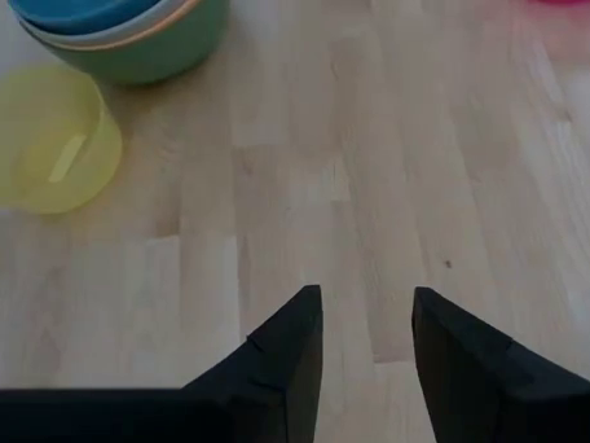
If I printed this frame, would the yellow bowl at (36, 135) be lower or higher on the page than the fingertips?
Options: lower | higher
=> higher
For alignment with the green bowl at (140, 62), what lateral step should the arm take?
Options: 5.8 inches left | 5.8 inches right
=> 5.8 inches left
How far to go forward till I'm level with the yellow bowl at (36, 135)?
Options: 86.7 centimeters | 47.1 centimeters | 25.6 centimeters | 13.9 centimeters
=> 25.6 centimeters
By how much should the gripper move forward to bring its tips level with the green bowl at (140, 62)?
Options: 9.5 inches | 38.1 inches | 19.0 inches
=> 9.5 inches
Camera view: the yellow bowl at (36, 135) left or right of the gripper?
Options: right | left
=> left
